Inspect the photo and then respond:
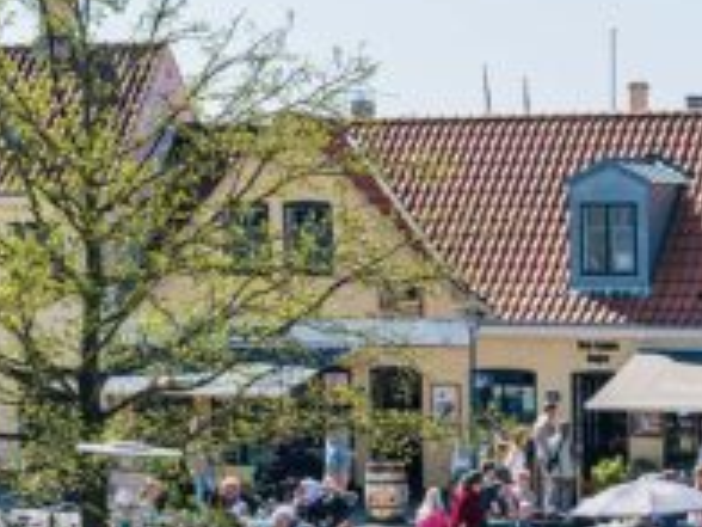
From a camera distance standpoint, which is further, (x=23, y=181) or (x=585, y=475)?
(x=585, y=475)

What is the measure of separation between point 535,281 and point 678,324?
8.50ft

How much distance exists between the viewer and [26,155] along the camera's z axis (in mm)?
18013

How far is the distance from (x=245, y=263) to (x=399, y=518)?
10708 millimetres

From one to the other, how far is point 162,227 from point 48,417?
2.07 metres

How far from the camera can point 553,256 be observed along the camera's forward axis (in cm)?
2969

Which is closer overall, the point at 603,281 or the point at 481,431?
the point at 481,431

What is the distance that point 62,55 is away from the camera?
64.9 ft

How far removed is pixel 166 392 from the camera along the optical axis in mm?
18784

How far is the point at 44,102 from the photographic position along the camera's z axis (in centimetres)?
1842

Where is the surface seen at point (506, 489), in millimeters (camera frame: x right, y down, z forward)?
(2016, 2947, 24177)

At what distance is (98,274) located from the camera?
17.8 m

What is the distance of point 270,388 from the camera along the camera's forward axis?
89.5 ft

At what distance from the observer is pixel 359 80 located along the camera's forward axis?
60.3ft

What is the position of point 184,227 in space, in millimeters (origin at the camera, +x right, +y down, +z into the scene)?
(-1607, -344, 18721)

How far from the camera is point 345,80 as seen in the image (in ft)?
60.3

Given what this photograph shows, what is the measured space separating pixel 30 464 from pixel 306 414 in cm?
260

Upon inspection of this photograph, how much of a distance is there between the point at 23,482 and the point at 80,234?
7.75 feet

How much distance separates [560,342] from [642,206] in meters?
2.49

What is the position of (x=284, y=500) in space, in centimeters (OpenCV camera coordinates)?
(-96, 346, 2751)

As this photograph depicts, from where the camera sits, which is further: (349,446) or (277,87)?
(349,446)
